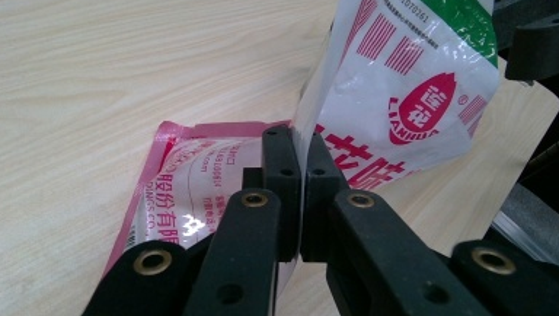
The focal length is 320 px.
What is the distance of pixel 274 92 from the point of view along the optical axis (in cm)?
27.0

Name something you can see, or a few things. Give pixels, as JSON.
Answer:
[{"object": "bag", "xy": [409, 72]}]

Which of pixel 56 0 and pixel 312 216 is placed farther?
pixel 56 0

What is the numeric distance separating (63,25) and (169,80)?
0.098m

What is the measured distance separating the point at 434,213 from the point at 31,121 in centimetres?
28.2

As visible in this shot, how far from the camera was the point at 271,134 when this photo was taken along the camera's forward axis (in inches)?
4.35

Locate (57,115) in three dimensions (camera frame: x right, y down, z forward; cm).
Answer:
(-14.0, -2.7, 19.3)

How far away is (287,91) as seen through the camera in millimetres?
277

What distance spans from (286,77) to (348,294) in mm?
240

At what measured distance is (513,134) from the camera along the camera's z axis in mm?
349

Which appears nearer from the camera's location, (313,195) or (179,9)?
(313,195)

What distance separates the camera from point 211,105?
0.239 meters

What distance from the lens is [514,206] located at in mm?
1309

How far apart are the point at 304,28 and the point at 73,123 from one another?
0.841 ft

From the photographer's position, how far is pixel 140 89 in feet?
0.742

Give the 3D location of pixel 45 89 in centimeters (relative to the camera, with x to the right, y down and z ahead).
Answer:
(-15.5, -4.5, 20.1)

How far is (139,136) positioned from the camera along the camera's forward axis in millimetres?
203

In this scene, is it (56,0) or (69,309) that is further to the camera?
(56,0)
